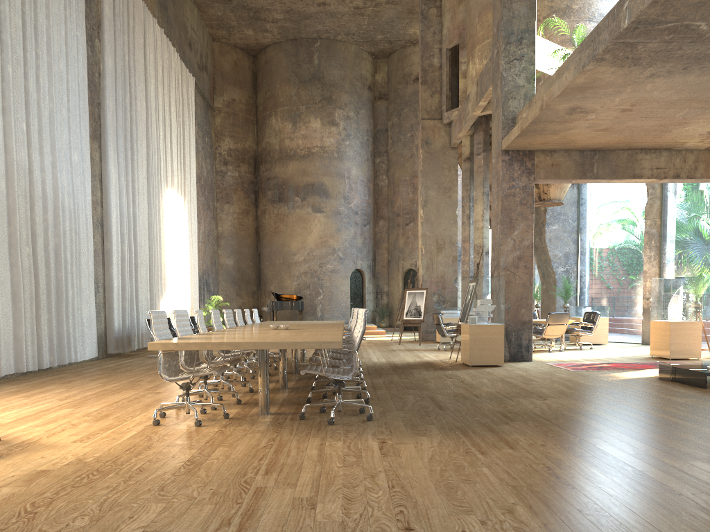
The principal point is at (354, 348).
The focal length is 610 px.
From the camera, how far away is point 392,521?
9.66 feet

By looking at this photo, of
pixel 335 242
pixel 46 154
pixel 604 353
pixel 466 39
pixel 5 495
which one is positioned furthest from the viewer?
pixel 335 242

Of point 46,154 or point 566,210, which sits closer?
point 46,154

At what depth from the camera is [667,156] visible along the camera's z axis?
11.1 meters

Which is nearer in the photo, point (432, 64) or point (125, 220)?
point (125, 220)

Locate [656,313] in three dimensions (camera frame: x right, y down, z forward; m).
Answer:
(28.55, -3.30, 57.61)

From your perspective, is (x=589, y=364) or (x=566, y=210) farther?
(x=566, y=210)

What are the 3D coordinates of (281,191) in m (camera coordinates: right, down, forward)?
(-2.98, -6.33, 24.59)

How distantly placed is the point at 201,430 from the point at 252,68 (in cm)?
2398

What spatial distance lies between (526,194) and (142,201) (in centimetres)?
920

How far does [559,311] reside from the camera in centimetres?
1773

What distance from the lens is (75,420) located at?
572 cm

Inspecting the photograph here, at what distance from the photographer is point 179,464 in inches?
160

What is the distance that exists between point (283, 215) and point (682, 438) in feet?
70.4

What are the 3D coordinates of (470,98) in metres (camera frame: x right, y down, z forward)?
(2.84, -6.17, 15.00)

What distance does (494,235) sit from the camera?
1156 centimetres

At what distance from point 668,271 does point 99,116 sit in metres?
25.6

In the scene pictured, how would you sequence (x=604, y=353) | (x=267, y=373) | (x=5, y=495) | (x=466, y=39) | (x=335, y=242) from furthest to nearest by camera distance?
(x=335, y=242), (x=466, y=39), (x=604, y=353), (x=267, y=373), (x=5, y=495)

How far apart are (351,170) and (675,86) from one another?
17749 millimetres

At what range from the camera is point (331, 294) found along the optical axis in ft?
80.7

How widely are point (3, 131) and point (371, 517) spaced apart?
8895mm

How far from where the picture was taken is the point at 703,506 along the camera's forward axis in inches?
124

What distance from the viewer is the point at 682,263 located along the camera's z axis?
33247mm
